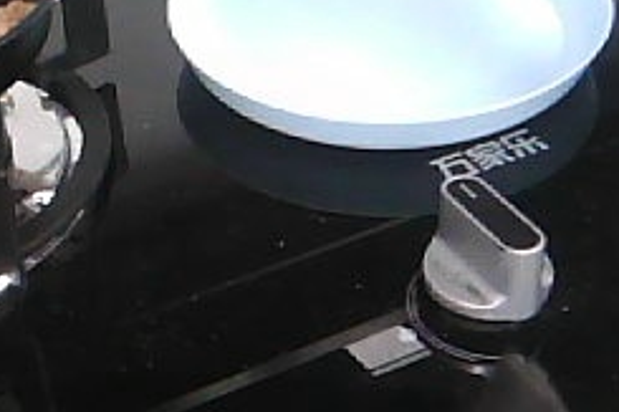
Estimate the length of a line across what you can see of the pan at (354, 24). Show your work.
Physical size ~ 18.0 cm
Edge pixels: (170, 22), (612, 22)
Apparent size = 612 - 170 = 442 px
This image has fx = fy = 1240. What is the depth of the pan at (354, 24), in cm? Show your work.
Depth = focal length * physical size / apparent size = 1240 * 18.0 / 442 = 50.5 cm
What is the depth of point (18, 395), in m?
0.393
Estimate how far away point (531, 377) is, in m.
0.113
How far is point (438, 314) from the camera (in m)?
0.404
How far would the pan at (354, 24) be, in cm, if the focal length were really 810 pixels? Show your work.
Depth = focal length * physical size / apparent size = 810 * 18.0 / 442 = 33.0 cm
